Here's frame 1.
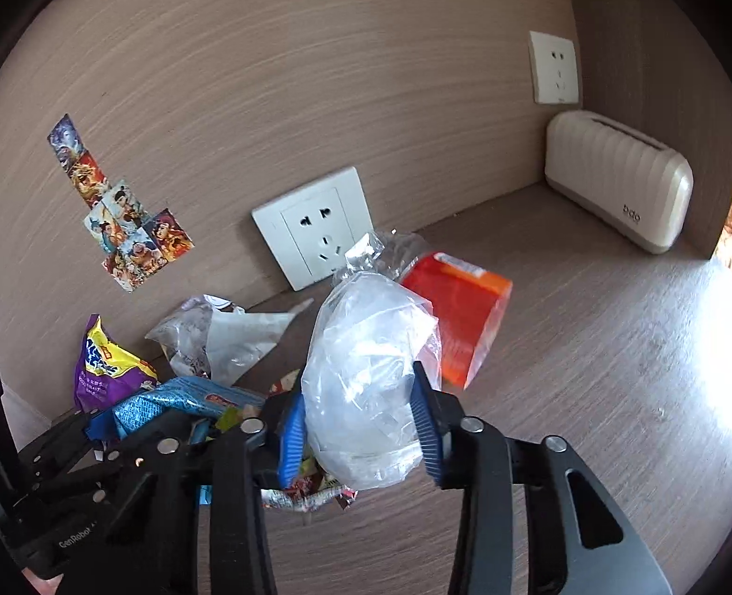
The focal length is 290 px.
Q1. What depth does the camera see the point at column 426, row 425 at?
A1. 0.085 meters

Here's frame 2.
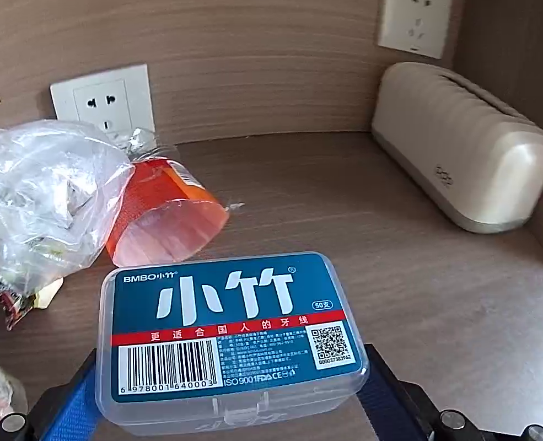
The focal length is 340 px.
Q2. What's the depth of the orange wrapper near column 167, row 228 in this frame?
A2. 0.185 meters

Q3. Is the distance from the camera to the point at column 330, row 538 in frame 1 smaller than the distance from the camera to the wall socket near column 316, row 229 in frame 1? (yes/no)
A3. Yes

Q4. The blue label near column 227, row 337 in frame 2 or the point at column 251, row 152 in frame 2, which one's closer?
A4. The blue label near column 227, row 337 in frame 2

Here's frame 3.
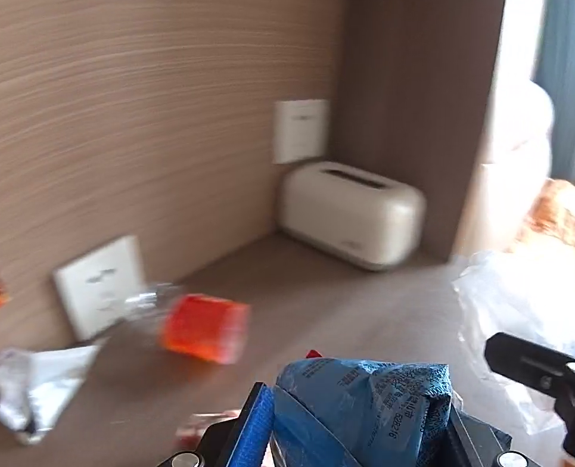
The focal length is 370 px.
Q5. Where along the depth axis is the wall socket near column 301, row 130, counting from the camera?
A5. 0.485 meters

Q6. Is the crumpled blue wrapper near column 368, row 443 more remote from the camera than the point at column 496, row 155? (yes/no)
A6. No

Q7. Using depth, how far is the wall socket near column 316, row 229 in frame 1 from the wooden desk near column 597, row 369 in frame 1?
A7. 0.225 meters

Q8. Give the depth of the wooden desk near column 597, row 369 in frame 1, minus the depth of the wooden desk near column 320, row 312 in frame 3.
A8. -0.239 meters

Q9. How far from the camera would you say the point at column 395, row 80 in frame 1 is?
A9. 0.169 meters

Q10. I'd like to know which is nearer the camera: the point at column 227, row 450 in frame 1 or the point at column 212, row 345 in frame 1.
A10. The point at column 227, row 450 in frame 1

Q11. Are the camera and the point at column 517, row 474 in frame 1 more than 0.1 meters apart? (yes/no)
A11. No

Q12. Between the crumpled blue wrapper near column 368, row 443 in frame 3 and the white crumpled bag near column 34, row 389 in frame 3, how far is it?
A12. 0.283 meters

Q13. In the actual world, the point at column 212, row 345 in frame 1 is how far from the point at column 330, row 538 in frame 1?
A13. 0.146 meters

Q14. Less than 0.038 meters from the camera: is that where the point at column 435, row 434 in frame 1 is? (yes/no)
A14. No

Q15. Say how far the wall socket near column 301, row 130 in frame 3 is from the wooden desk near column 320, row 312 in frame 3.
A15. 0.249 meters

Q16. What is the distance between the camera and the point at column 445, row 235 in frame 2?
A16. 0.238 meters

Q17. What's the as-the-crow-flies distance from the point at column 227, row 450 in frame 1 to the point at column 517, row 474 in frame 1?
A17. 0.079 meters

